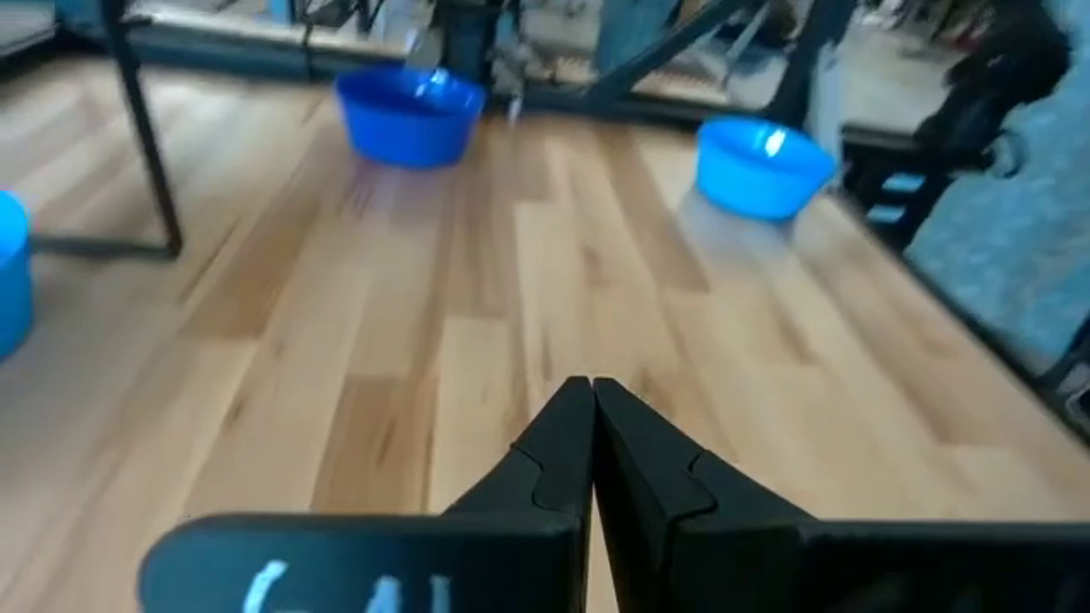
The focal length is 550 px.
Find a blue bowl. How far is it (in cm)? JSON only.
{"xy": [440, 99], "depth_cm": 49.0}
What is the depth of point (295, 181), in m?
0.395
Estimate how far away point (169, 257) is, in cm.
30.6
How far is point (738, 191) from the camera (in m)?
0.458
